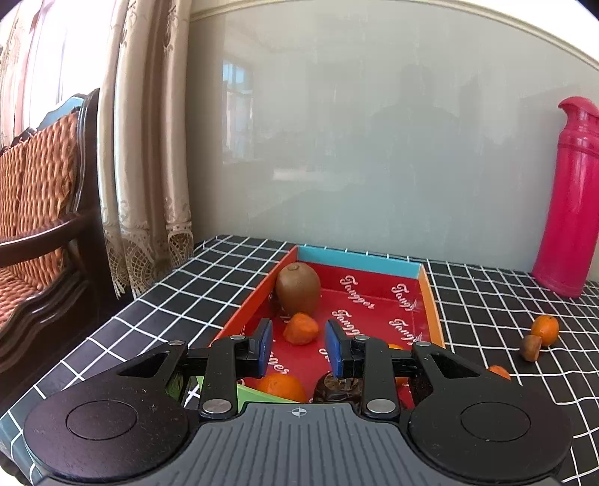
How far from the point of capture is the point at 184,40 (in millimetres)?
417

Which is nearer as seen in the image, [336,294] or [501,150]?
[336,294]

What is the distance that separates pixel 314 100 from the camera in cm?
47.6

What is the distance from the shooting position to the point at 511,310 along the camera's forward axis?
324mm

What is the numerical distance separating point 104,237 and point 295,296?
48.2 centimetres

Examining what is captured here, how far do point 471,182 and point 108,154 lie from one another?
720mm

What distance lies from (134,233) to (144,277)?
9.8 centimetres

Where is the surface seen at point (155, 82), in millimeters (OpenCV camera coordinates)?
(-300, -366, 441)

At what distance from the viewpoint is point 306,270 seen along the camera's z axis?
0.292m

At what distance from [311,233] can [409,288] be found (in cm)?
27.7

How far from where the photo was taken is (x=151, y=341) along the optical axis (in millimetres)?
256

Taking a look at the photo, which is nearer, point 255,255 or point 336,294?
point 336,294

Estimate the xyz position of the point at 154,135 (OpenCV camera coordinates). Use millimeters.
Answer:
(-303, -256, 489)

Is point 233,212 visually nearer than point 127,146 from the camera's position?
No

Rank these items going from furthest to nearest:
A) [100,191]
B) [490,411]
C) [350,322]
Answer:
[100,191] > [350,322] > [490,411]

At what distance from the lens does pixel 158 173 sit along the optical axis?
52.3 cm

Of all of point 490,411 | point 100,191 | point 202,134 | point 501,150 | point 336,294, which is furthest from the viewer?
point 202,134

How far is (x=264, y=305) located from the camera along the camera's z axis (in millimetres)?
272

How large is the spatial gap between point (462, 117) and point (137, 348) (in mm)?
614

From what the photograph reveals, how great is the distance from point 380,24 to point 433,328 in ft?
1.766

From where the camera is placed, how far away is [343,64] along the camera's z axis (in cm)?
43.4

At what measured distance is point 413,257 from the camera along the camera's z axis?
0.495 m

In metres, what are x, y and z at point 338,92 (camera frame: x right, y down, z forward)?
(0.073, -0.312, 0.459)
